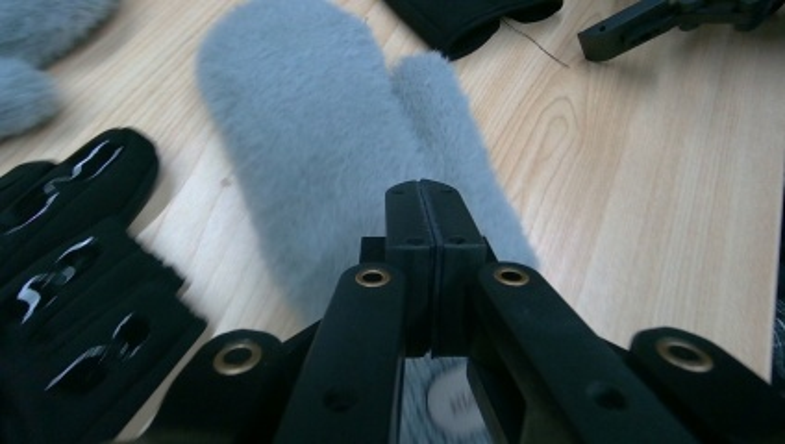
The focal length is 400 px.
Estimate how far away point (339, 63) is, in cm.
18.9
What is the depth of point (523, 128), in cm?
19.9
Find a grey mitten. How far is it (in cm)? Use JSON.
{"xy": [336, 132], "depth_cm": 17.3}
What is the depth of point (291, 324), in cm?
14.8
